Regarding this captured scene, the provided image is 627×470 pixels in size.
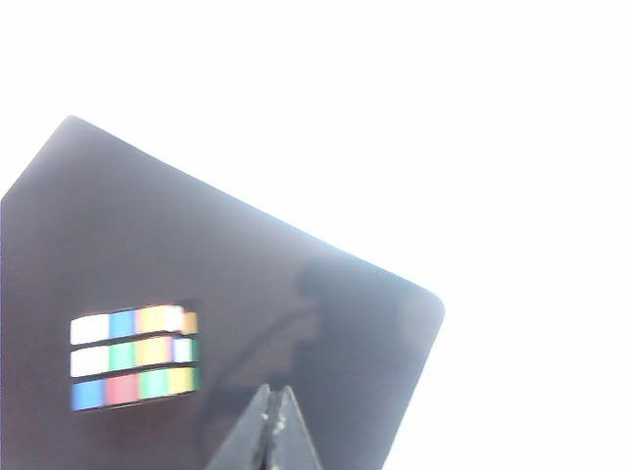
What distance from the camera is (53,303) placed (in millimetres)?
337

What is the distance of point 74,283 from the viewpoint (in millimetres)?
341

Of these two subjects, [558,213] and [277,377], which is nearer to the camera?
[277,377]

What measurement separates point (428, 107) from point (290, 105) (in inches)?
4.75

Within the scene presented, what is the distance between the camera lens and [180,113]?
15.17 inches

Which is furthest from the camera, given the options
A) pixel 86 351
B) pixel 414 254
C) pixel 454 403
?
pixel 414 254

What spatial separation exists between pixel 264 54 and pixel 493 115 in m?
0.210

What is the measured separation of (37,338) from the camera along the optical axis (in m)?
0.330

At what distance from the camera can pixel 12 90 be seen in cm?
38.9

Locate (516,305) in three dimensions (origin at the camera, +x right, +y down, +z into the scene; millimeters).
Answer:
(152, 56, 344)

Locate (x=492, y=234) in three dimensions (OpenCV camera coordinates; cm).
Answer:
(13.9, 0.1, 35.9)

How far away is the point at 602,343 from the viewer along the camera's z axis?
13.25 inches

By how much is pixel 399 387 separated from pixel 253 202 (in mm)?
181

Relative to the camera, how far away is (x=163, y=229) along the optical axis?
35.4 cm

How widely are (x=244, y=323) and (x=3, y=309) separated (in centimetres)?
18.1

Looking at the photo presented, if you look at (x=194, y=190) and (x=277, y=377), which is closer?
(x=277, y=377)

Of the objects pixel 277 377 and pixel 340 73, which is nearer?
pixel 277 377

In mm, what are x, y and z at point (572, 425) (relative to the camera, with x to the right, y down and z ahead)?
(182, 138, 320)

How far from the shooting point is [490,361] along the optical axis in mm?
332

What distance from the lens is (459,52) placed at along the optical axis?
15.96 inches

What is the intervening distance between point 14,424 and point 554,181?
1.480 ft

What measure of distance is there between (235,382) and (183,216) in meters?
0.135

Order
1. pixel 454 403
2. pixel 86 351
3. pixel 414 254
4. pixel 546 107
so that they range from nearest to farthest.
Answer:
pixel 86 351 → pixel 454 403 → pixel 414 254 → pixel 546 107
